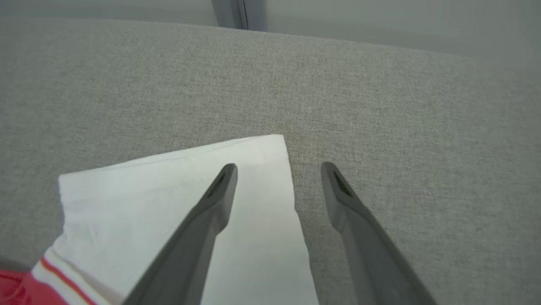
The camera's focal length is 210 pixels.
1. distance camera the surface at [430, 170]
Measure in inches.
5.1
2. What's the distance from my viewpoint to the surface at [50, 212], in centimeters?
11.8
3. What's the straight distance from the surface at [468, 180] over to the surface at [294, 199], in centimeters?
11.2
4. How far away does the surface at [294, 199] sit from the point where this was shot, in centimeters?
12.2
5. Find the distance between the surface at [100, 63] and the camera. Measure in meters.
0.153
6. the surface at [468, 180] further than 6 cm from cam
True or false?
True.
